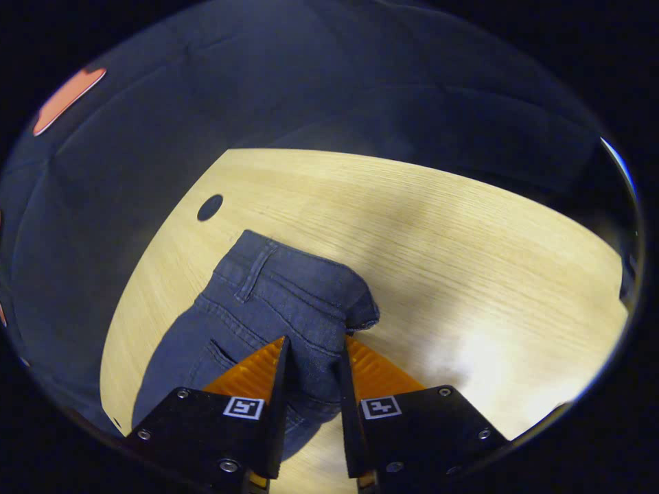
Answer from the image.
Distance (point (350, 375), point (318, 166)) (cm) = 25.4
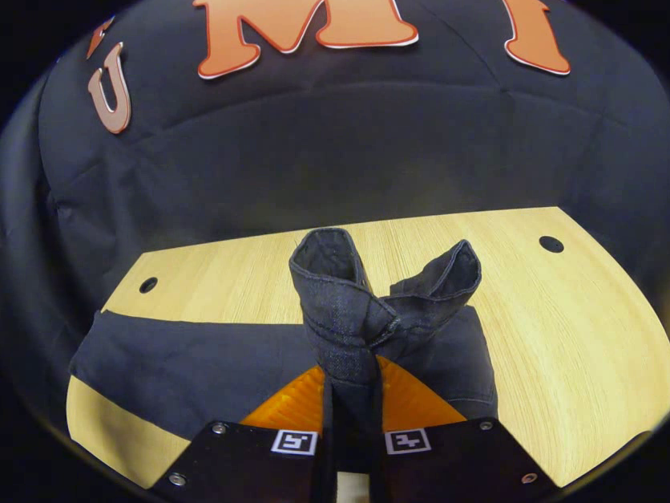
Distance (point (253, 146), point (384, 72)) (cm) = 27.3
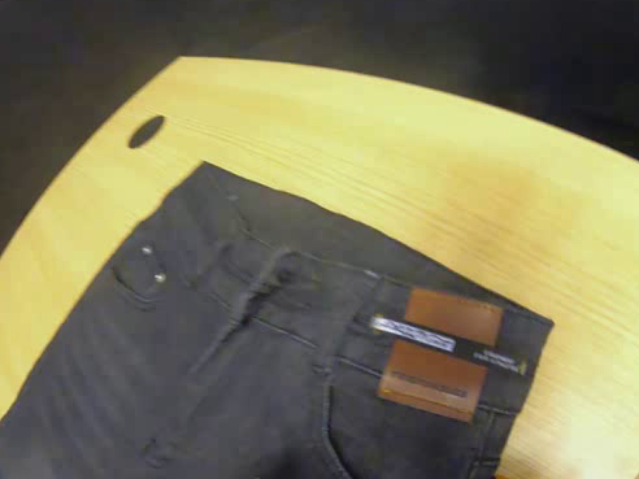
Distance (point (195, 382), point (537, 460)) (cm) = 20.7
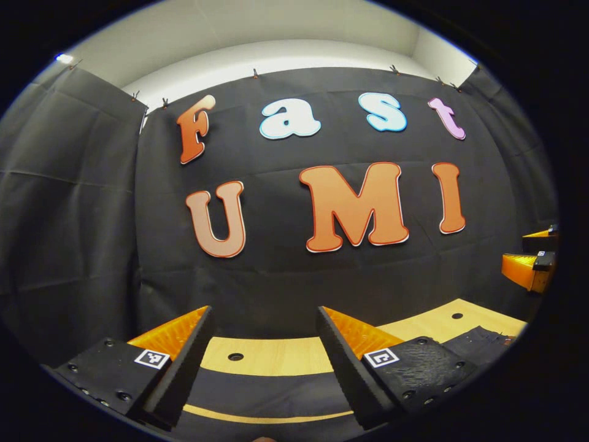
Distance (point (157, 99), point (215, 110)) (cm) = 51.7
